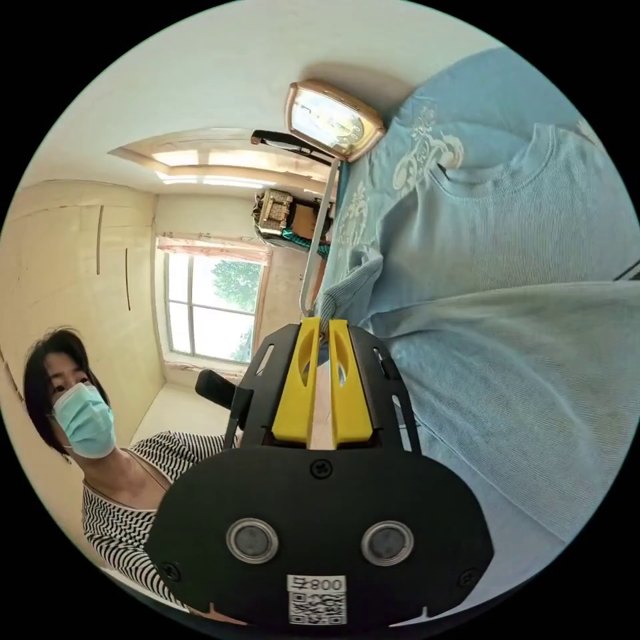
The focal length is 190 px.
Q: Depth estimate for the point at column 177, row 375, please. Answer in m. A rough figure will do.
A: 4.0
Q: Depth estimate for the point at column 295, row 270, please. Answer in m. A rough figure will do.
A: 3.6
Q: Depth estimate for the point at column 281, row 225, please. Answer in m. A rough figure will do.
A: 2.3
